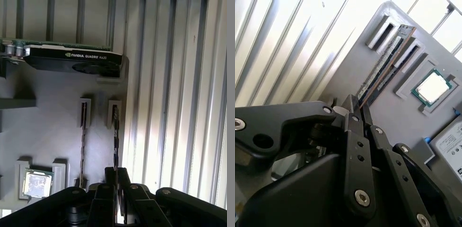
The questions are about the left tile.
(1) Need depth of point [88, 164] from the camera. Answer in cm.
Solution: about 24.5 cm
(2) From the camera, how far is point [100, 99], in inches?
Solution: about 9.4 in
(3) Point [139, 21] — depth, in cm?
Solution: about 24.1 cm
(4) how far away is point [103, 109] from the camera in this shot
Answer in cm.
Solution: about 24.0 cm
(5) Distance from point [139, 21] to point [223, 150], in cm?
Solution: about 20.8 cm
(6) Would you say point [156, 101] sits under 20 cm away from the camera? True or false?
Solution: false
